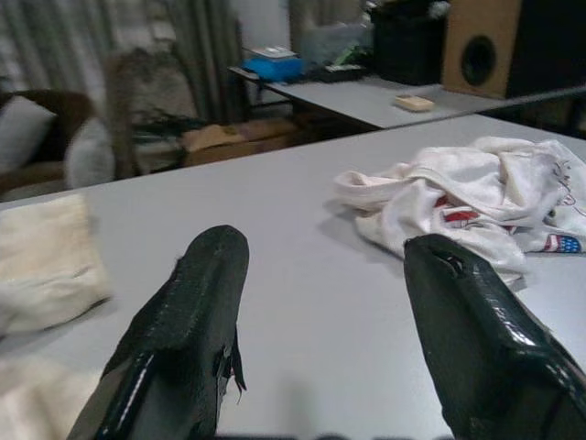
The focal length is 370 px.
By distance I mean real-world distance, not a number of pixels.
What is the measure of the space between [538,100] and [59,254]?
3.283 feet

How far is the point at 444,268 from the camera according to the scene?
7.8cm

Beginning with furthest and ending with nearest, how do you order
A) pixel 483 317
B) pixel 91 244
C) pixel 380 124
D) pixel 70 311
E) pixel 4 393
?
pixel 380 124
pixel 91 244
pixel 70 311
pixel 4 393
pixel 483 317

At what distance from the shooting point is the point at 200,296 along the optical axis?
6.7cm

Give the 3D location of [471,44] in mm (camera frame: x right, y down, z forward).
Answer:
(424, -436, 903)

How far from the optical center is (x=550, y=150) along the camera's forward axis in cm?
37.3

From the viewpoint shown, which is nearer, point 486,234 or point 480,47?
point 486,234

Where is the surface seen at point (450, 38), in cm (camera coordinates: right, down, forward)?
(39.4, -47.5, 95.5)

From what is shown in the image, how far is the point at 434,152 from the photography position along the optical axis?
407 mm

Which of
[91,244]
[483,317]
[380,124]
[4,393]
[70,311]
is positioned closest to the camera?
[483,317]

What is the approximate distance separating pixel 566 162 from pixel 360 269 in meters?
0.27

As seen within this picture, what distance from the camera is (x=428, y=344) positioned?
0.09 m

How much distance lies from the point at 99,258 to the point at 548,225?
0.46 m

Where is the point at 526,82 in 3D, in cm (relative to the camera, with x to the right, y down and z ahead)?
(53.5, -32.7, 86.3)

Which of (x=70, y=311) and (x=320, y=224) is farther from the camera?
(x=320, y=224)

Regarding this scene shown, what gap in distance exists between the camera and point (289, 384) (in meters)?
0.24

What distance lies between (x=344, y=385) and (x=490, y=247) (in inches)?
6.69

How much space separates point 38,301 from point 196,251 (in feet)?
0.92

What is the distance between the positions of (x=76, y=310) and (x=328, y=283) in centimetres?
21.1

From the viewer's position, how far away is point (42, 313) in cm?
29.2

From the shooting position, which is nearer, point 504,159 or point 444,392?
point 444,392

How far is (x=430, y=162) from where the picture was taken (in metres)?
0.38

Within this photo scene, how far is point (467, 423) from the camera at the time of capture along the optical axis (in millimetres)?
70
